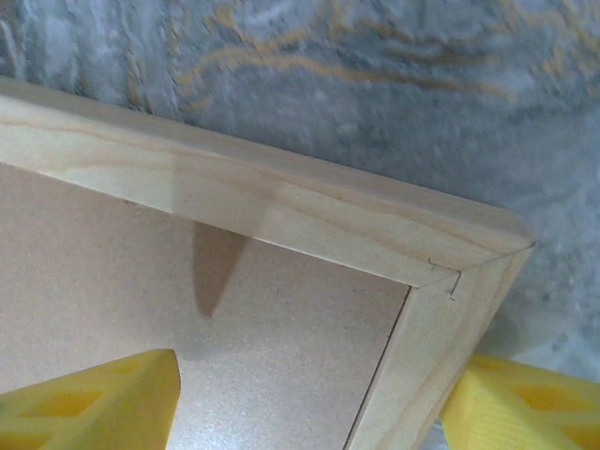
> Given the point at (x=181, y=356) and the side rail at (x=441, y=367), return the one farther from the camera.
I'd go with the point at (x=181, y=356).
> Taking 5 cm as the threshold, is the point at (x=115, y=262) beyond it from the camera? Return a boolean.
True
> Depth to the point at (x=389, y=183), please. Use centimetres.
The point at (x=389, y=183) sits about 7.2 cm away.
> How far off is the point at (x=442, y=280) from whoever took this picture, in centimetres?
Maybe 7.0 cm.
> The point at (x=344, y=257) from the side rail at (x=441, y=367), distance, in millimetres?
Roughly 33 mm.
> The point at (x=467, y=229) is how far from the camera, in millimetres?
About 64 mm.
